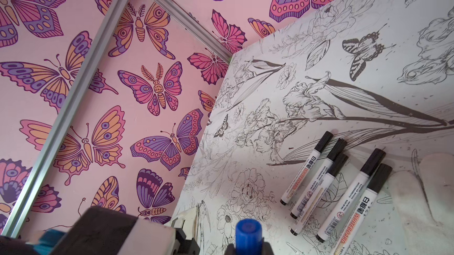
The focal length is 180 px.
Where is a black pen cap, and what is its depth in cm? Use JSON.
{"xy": [383, 171], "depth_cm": 21.7}
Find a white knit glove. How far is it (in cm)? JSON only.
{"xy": [453, 234], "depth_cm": 16.7}
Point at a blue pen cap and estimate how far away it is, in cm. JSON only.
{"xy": [249, 228], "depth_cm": 8.3}
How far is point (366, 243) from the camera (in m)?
0.215
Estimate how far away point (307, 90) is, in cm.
36.2
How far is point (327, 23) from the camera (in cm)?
38.2
